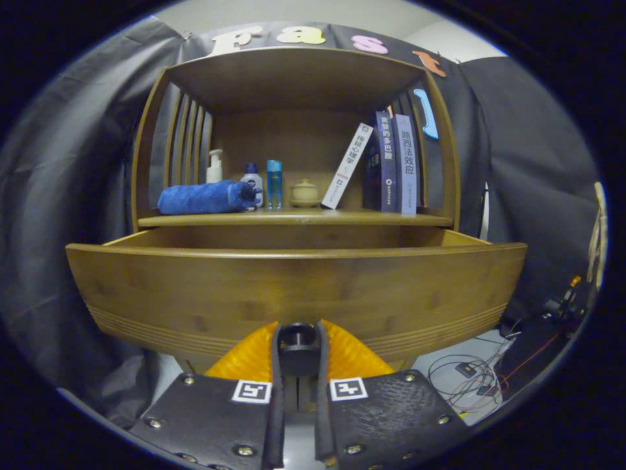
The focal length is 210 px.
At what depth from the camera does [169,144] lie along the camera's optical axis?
1.107ft

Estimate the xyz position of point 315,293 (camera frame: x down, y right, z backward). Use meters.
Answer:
(0.053, 0.002, -0.163)

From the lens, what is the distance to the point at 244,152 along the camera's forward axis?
23.41 inches

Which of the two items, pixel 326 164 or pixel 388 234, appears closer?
pixel 388 234

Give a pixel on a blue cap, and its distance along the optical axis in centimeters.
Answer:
(252, 166), 54.5 centimeters

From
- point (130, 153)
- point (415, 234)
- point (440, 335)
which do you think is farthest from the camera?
point (130, 153)

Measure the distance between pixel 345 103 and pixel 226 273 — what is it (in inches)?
25.35

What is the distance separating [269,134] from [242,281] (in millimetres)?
599

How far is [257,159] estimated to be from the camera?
1.981 feet

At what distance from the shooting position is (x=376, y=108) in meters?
0.540

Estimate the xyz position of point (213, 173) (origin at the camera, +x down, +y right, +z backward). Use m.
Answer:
(-0.189, -0.261, -0.504)

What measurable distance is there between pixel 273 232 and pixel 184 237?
172 mm

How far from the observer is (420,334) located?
174mm

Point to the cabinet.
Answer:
[295,72]

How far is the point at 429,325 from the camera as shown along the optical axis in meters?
0.173

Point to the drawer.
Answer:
(295,294)

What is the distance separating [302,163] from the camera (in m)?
0.621

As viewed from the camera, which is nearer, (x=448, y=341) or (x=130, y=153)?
(x=448, y=341)

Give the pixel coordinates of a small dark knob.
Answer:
[297,341]

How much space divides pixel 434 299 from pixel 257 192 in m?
0.510

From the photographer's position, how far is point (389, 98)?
1.502 feet
